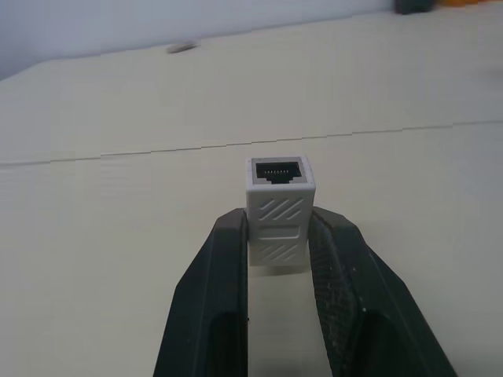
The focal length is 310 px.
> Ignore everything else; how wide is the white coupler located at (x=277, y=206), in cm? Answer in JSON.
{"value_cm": 2}
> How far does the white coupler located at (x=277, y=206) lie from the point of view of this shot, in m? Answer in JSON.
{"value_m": 0.09}
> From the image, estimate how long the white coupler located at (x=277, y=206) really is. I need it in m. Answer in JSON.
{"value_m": 0.04}
